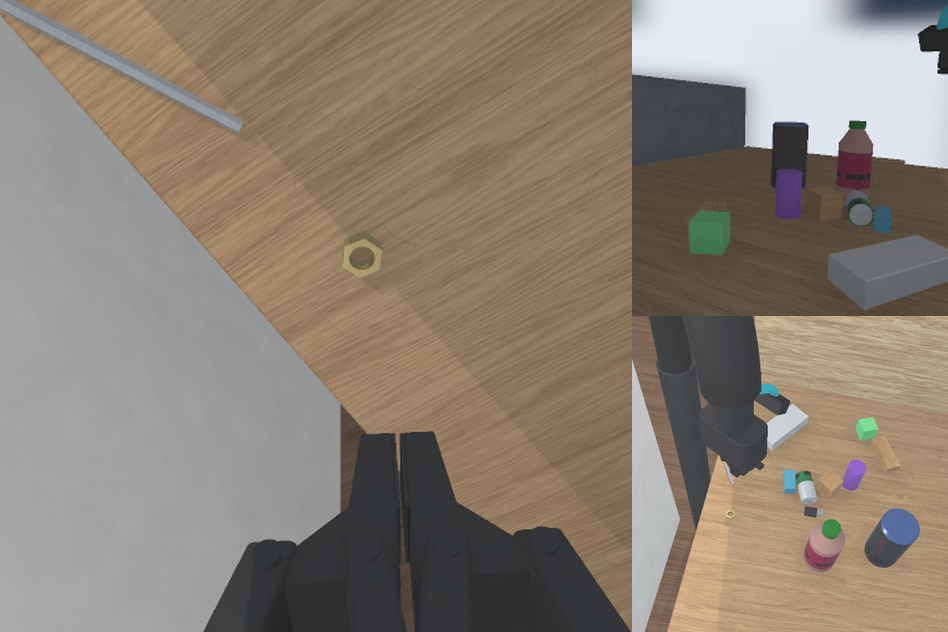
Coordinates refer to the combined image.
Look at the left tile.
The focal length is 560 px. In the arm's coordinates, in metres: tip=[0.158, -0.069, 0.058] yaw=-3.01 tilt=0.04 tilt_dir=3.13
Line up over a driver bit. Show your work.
Driver bit: at (119, 64)
Spot straight below the gripper: (368, 212)
Error right in the image: about -0.085 m
Error up in the image: about 0.061 m
Image right, in the arm's axes = (cos(yaw), sin(yaw)) = (cos(-3.01), sin(-3.01)) = (-0.991, -0.131)
Image up, in the arm's axes = (-sin(yaw), cos(yaw)) = (0.131, -0.991)
Move = error right * image right + error up * image up = -0.085 * (-0.991, -0.131) + 0.061 * (0.131, -0.991) = (0.092, -0.049) m
New position = tip + move = (0.158, -0.069) + (0.092, -0.049) = (0.250, -0.118) m
Distance to move = sqrt(0.092^2 + (-0.049)^2) = 0.104 m
Lined up to begin with (within 0.02 m)? 0.104 >= 0.02, so no
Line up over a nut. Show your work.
Nut: at (365, 265)
Spot straight below the gripper: (368, 212)
Error right in the image: about -0.002 m
Error up in the image: about -0.022 m
Image right, in the arm's axes = (cos(yaw), sin(yaw)) = (cos(-3.01), sin(-3.01)) = (-0.991, -0.131)
Image up, in the arm's axes = (-sin(yaw), cos(yaw)) = (0.131, -0.991)
Move = error right * image right + error up * image up = -0.002 * (-0.991, -0.131) + (-0.022) * (0.131, -0.991) = (-0.001, 0.022) m
New position = tip + move = (0.158, -0.069) + (-0.001, 0.022) = (0.157, -0.047) m
Distance to move = sqrt((-0.001)^2 + 0.022^2) = 0.022 m
Lined up to begin with (within 0.02 m)? 0.022 >= 0.02, so no
